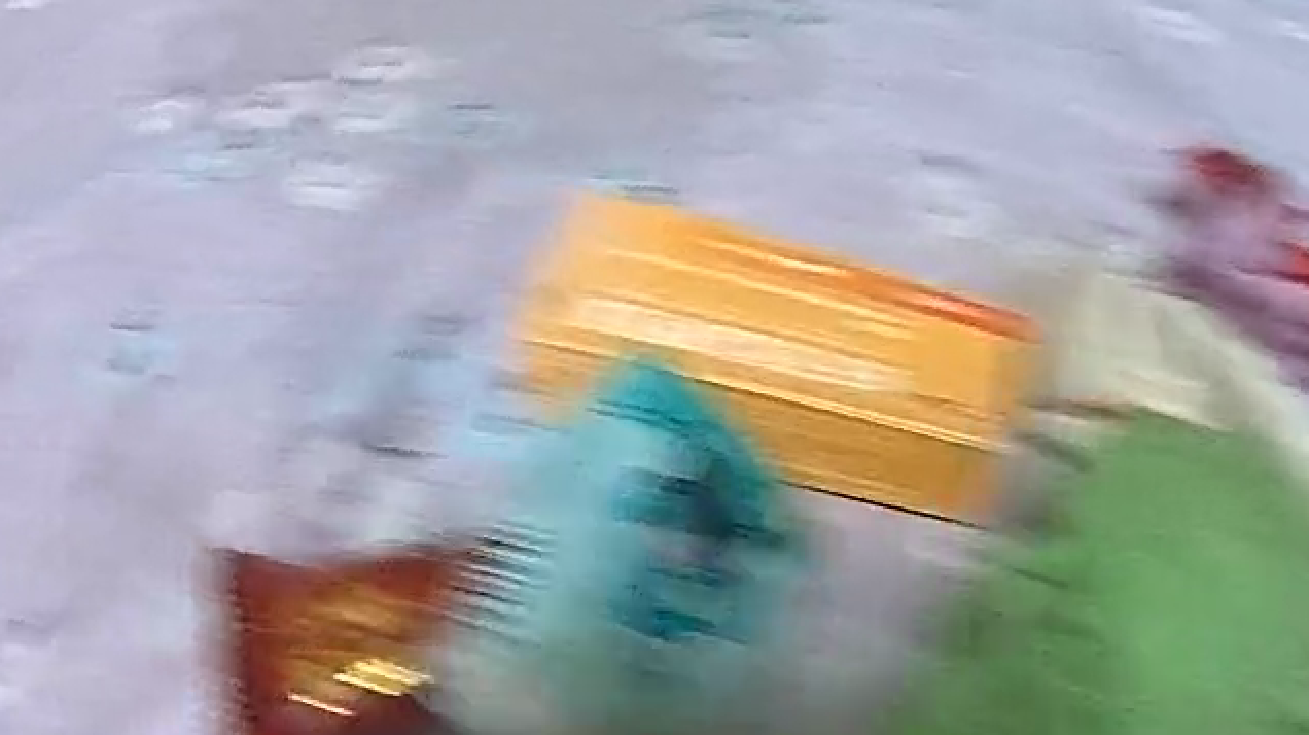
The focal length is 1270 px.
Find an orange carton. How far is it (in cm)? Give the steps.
Pixel: (879, 390)
Endpoints: (536, 284), (1006, 428)
Apparent size = sqrt((1006 - 536)^2 + (428 - 284)^2) = 492 px
Physical size: about 10.5 cm
Distance from the camera = focal length * physical size / apparent size = 1270 * 10.5 / 492 = 27.1 cm
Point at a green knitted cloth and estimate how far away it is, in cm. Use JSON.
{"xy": [1155, 676], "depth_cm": 19.0}
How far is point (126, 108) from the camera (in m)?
0.332
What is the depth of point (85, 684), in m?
0.225
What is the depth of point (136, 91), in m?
0.338
